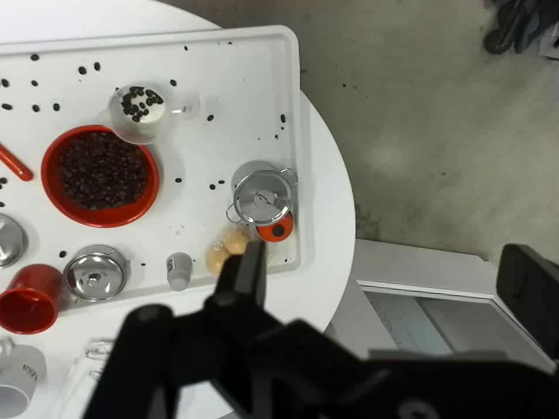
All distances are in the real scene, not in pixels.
The distance separating the point at (x=432, y=18) and the point at (x=34, y=98) is roughly 122 centimeters.
Of the point at (x=485, y=365) and the point at (x=34, y=98), the one with the larger depth is the point at (x=34, y=98).
The point at (x=526, y=71) appears at a camera distance of 150 centimeters.
